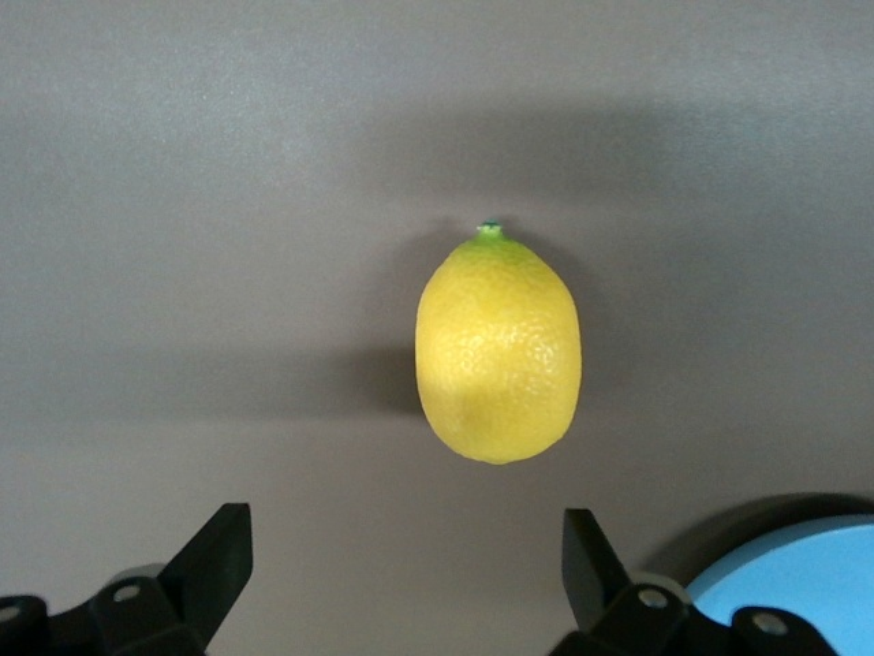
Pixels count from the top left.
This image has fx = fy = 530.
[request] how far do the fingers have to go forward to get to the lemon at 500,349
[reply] 1.7 centimetres
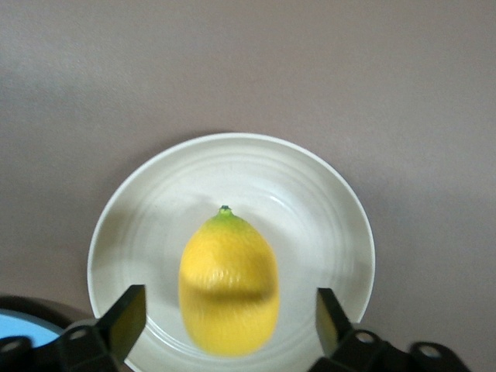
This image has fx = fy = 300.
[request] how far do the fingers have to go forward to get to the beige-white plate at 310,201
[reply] 5.5 centimetres
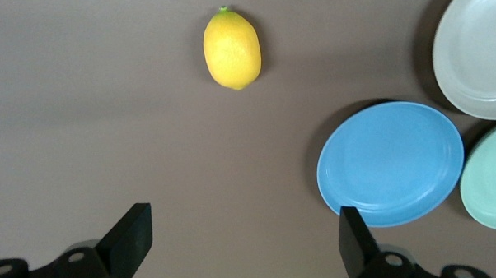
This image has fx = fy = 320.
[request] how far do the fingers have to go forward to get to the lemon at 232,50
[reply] 18.2 centimetres
